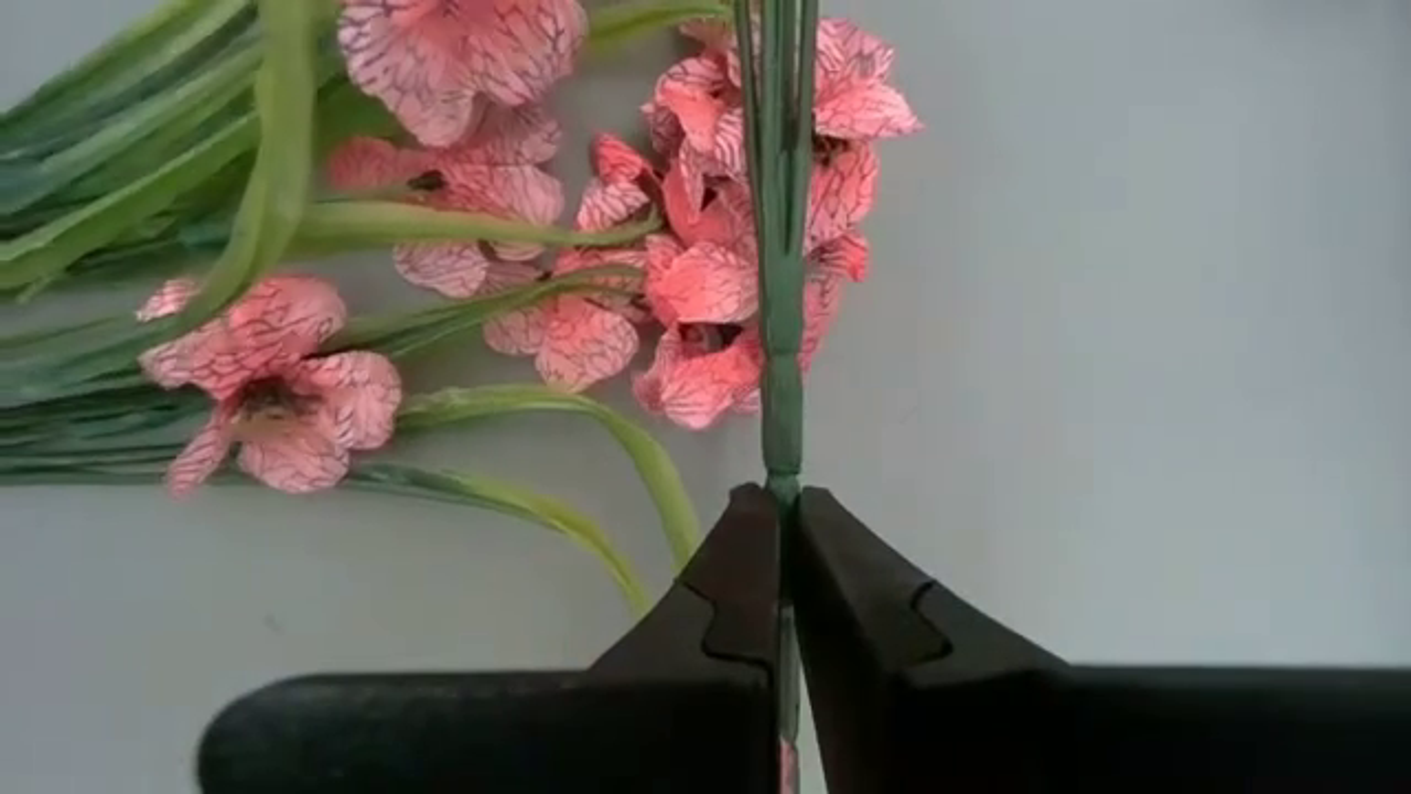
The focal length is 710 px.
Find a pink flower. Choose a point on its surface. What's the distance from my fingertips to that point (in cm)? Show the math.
Where the fingertips would meet: pixel (783, 524), depth ≈ 10.9 cm
Pink flower: pixel (305, 409), depth ≈ 10.8 cm
Forward = object depth - fingertip depth = 10.8 - 10.9 = -0.1 cm
Right of the fingertips ≈ -7.3 cm
Down from the fingertips ≈ -1.8 cm
Total distance = sqrt(forward^2 + right^2 + down^2) = sqrt((-0.1)^2 + (-7.3)^2 + (-1.8)^2) = 7.5 cm
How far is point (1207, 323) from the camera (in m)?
0.156
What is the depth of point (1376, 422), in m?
0.168
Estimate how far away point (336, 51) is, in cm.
10.0
